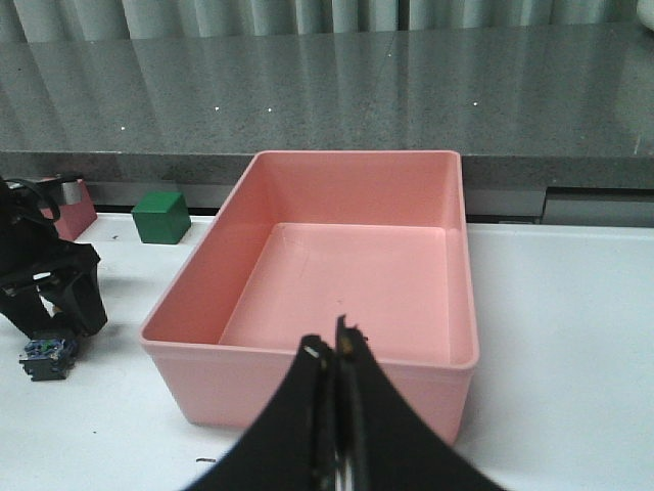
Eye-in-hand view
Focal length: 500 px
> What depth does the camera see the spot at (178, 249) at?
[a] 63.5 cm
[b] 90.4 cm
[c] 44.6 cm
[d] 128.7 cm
a
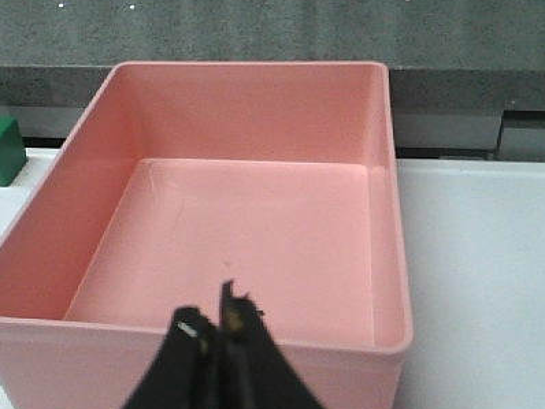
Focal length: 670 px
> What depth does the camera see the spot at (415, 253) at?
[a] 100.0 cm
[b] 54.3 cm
b
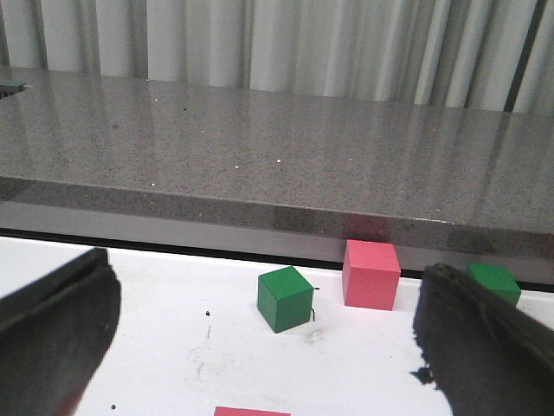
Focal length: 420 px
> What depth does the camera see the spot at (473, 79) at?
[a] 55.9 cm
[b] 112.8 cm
b
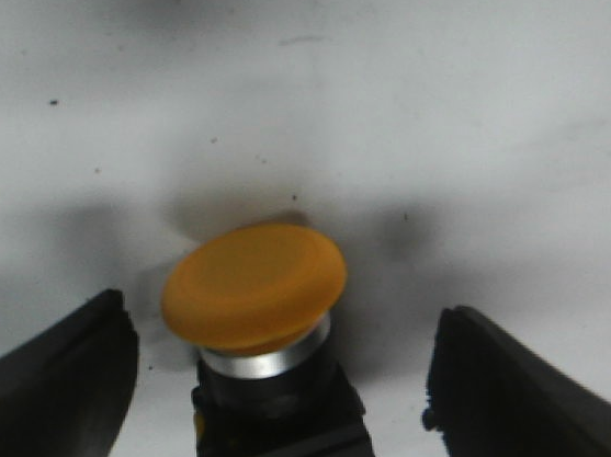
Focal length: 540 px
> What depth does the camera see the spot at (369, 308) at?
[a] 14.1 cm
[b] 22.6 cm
a
